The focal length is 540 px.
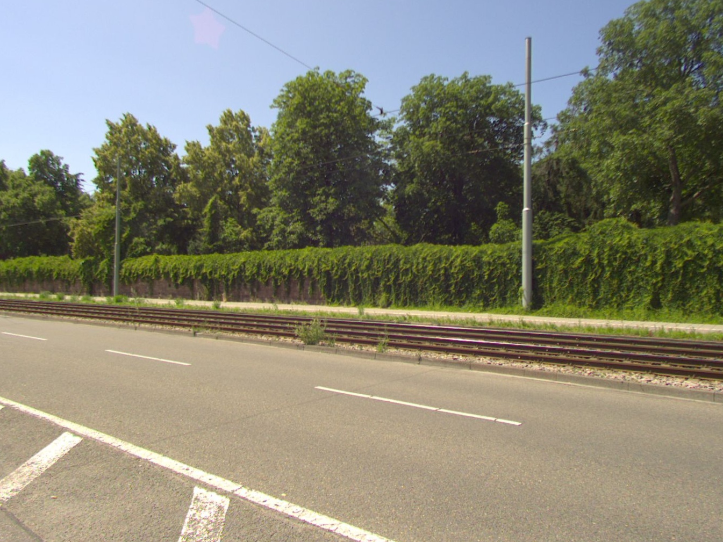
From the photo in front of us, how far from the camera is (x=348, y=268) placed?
26532 mm

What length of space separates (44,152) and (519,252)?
70.1 m

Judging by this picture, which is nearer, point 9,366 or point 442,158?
point 9,366

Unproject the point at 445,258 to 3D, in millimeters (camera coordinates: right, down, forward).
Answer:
(3596, -519, 23292)

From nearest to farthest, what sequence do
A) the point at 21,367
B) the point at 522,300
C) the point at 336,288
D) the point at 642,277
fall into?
the point at 21,367 → the point at 642,277 → the point at 522,300 → the point at 336,288

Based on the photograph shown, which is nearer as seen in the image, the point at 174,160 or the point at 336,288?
the point at 336,288

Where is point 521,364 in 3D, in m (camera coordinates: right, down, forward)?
(2.96, 1.69, 10.16)

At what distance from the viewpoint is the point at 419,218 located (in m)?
30.8

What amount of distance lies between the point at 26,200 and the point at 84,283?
23.9 meters

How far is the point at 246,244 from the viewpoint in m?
44.6

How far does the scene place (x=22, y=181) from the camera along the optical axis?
2478 inches

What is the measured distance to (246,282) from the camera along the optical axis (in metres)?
31.3

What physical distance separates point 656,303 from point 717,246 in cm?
247

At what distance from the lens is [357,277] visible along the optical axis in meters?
26.4

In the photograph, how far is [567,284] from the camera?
20.2m

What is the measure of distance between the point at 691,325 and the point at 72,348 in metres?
17.1

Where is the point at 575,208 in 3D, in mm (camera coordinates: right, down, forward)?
(15811, -4470, 40709)

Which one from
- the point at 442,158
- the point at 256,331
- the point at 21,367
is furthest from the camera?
the point at 442,158

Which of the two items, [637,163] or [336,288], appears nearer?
[637,163]

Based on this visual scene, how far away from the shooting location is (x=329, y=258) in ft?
90.4

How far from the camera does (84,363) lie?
9.47 m

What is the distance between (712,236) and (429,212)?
593 inches

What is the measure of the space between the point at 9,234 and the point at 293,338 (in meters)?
59.1
